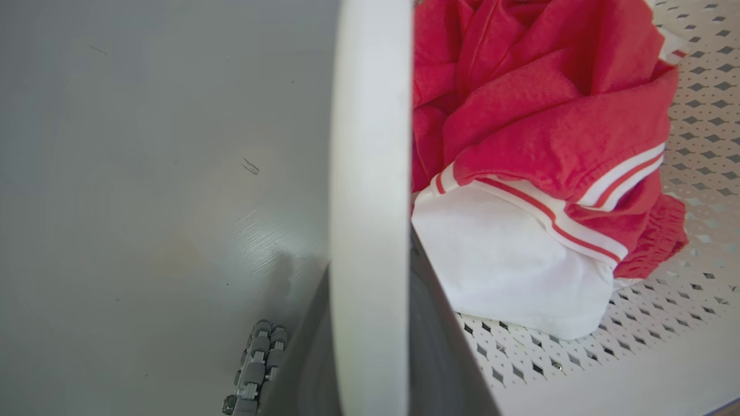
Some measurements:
Report the depth value at the spot at pixel (506, 121). 139 millimeters
Report the depth value at the spot at pixel (434, 124). 162 millimeters
Report the depth value at the spot at pixel (570, 48). 131 millimeters
Report the depth value at the spot at pixel (535, 100). 134 millimeters
Report the depth value at the spot at pixel (578, 230). 144 millimeters
Report the depth value at the spot at pixel (560, 30). 131 millimeters
